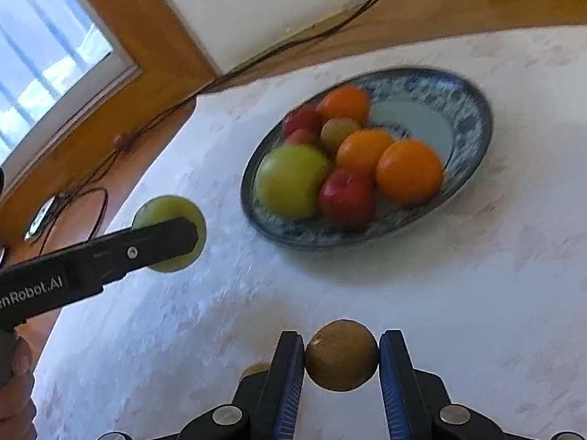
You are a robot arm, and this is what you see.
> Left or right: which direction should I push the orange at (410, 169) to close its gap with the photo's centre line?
left
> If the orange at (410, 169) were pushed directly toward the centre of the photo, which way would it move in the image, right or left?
left
